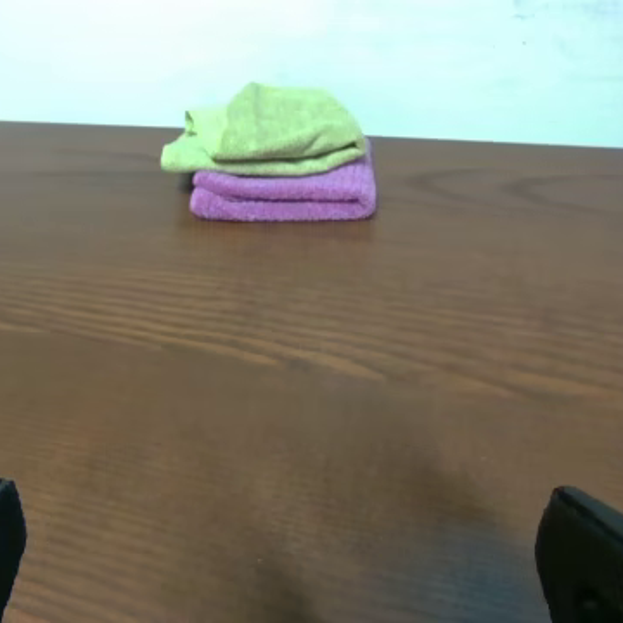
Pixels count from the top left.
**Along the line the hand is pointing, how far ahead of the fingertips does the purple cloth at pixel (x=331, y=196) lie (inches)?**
14.4

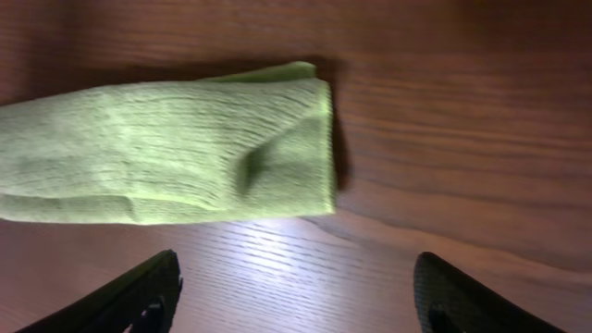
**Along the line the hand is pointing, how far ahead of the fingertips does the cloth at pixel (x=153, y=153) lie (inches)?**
4.7

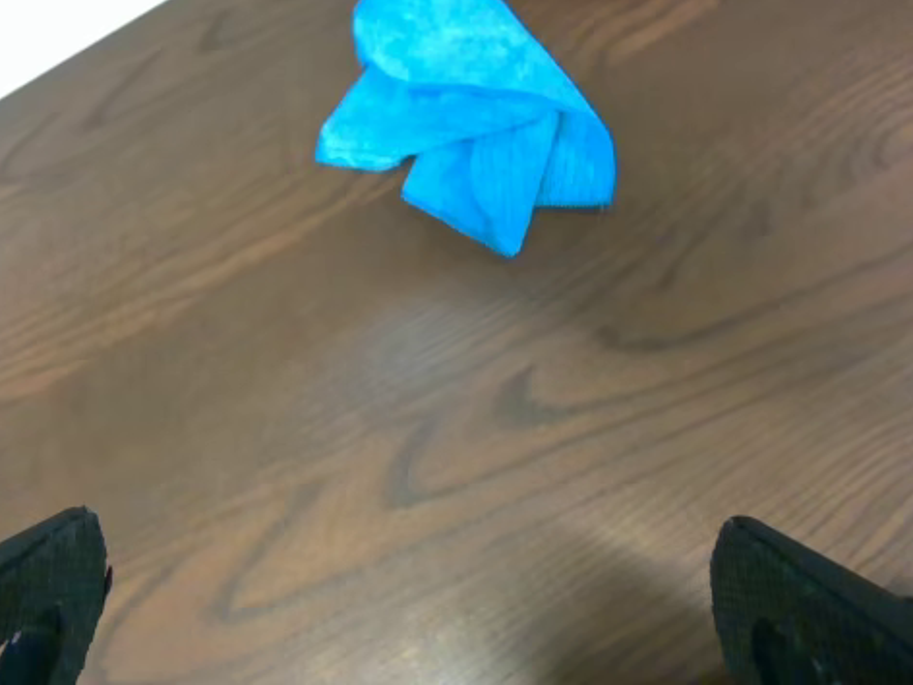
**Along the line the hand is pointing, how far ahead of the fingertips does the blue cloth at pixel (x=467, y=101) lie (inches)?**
16.9

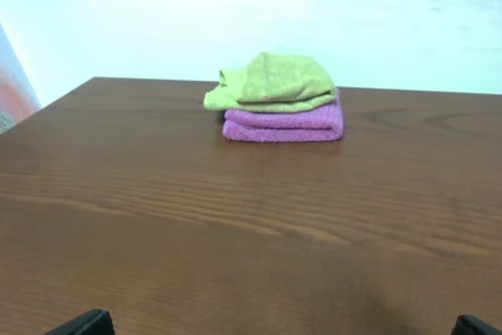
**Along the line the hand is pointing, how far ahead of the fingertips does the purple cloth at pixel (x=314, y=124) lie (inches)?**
14.4

